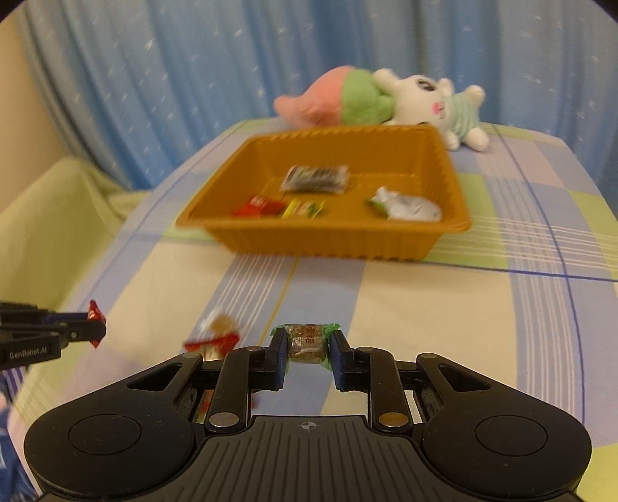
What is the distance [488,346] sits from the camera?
0.643ft

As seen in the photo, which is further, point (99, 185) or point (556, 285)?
point (99, 185)

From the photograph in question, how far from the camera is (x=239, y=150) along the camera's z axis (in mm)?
372

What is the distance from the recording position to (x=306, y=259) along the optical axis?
0.988 feet

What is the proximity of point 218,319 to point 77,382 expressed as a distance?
214mm

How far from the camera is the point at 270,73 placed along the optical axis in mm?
606

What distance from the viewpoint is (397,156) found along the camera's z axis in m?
0.353

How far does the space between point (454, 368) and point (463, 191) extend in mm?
318

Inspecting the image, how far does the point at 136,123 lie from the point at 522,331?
4.006ft

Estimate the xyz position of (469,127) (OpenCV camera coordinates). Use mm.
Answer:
(259, -225, 371)

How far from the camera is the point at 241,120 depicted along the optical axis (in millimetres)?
738

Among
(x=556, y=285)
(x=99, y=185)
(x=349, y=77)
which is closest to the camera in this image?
(x=556, y=285)

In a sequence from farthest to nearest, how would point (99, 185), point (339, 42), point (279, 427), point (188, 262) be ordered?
point (99, 185), point (339, 42), point (188, 262), point (279, 427)

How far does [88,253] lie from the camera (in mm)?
1008

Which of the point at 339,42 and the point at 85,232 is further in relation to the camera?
the point at 85,232

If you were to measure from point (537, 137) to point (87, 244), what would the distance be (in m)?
1.561

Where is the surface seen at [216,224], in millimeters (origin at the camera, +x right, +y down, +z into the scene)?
(-84, -40, 255)

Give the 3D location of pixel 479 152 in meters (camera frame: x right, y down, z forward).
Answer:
(0.276, -0.185, 0.381)

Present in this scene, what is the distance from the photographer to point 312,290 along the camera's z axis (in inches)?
10.77

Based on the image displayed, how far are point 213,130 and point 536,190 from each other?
0.856 m

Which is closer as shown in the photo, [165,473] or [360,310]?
[165,473]

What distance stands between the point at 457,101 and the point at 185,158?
0.848m

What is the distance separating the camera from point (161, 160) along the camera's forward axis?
983 mm
